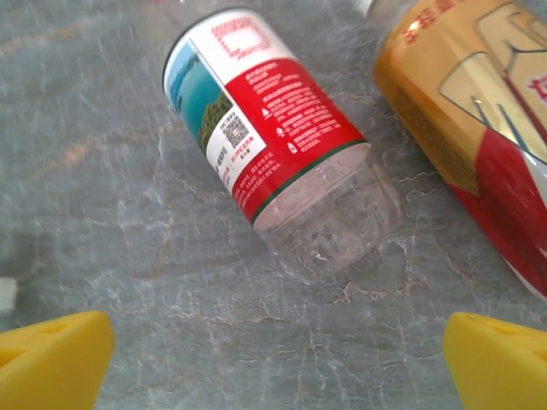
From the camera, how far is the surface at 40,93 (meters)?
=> 0.23
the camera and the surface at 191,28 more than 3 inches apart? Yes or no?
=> Yes.
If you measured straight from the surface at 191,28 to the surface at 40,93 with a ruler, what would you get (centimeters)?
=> 15
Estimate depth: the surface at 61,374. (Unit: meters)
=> 0.07
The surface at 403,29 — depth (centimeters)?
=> 14
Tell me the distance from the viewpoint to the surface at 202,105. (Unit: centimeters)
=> 15
